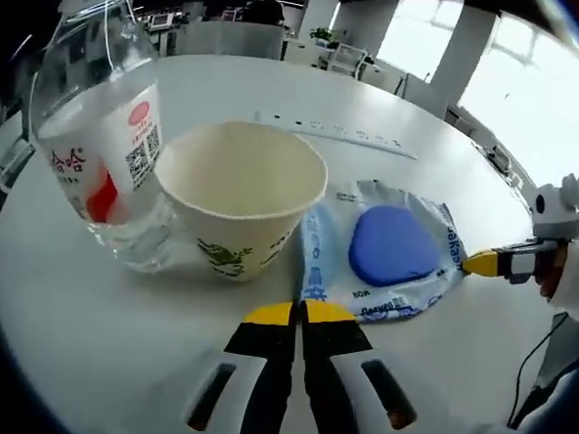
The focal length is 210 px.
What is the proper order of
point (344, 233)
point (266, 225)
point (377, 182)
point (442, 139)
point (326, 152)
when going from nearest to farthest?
point (266, 225) < point (344, 233) < point (377, 182) < point (326, 152) < point (442, 139)

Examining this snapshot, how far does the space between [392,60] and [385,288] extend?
162.96 inches

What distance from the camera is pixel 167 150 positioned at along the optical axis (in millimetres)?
76

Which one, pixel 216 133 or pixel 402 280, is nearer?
pixel 216 133

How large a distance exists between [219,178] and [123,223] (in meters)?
0.058

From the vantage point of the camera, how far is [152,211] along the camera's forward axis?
0.257 feet

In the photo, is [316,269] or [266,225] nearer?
[266,225]

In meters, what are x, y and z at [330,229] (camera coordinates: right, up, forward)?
(0.032, -0.010, 0.161)

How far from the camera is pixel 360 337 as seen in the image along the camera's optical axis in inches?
2.77

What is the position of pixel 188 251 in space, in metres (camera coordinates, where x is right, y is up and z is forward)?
(-0.072, -0.025, 0.134)

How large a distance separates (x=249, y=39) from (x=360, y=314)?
961 mm

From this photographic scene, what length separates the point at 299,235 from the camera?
6.41 inches

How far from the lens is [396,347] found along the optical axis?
11.8cm

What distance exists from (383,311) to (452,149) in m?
0.657

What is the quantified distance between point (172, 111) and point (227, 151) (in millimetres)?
236

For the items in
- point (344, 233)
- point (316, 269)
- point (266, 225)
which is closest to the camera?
point (266, 225)

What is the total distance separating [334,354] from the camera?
6.2cm

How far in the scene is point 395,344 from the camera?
0.119 meters

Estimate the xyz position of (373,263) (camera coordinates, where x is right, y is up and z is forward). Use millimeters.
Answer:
(63, -36, 145)

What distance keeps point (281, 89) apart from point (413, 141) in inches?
12.37

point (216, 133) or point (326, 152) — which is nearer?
point (216, 133)

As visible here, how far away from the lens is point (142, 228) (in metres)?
0.078

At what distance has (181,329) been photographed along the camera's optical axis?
3.96 inches
